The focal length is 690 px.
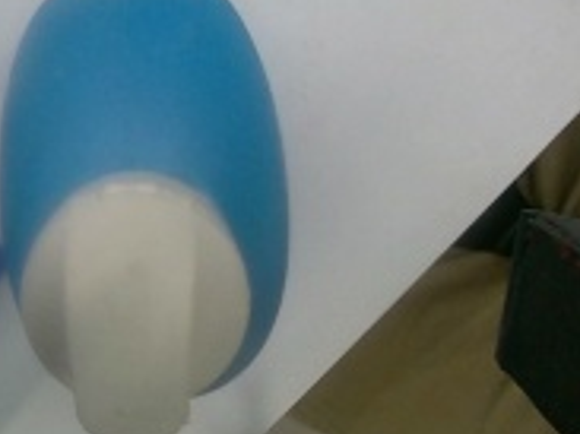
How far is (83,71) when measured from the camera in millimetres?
103

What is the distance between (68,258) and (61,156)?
0.069 feet

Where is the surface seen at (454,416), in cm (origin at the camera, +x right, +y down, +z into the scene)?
(9.3, 11.7, 43.5)

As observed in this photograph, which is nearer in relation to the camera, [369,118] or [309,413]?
[369,118]

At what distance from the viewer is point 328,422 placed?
430 mm

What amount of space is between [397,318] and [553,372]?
341mm

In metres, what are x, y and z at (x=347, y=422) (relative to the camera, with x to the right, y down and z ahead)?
(0.031, 0.122, 0.429)

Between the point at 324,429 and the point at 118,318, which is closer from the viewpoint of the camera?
the point at 118,318

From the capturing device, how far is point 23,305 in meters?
0.090

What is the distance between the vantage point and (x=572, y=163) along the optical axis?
443 mm

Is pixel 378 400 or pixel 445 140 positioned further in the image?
pixel 378 400

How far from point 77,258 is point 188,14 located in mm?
49

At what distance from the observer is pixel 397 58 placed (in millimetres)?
272

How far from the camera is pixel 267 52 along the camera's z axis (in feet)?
0.862

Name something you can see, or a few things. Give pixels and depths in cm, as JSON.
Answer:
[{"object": "upright blue spray bottle", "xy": [147, 178], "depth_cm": 9.5}]

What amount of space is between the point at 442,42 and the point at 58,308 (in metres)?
0.221

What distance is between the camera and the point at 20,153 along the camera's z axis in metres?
0.105

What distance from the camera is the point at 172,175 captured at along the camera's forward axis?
0.099 meters
